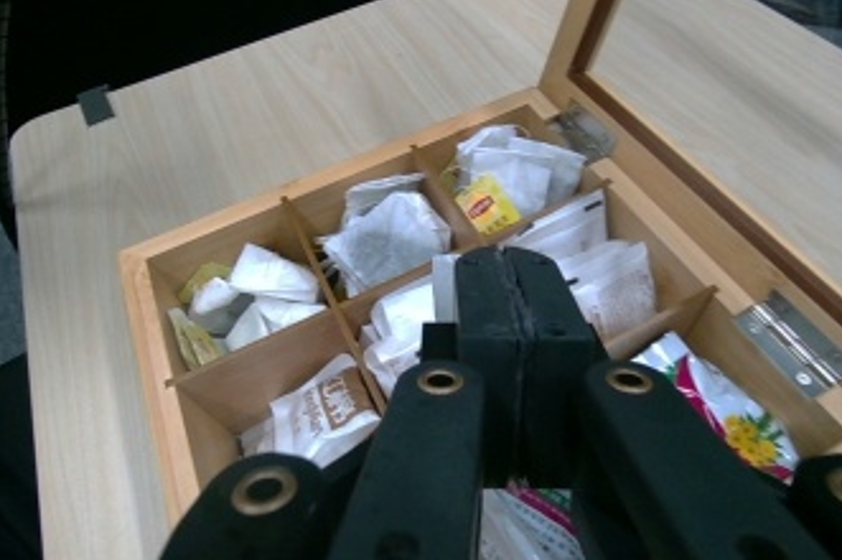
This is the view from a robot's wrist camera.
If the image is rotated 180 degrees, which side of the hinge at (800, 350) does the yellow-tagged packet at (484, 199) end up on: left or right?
right
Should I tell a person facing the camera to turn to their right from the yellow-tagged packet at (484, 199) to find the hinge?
no
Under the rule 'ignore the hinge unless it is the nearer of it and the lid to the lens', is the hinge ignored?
no
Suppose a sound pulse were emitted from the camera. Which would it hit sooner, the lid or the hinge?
the hinge
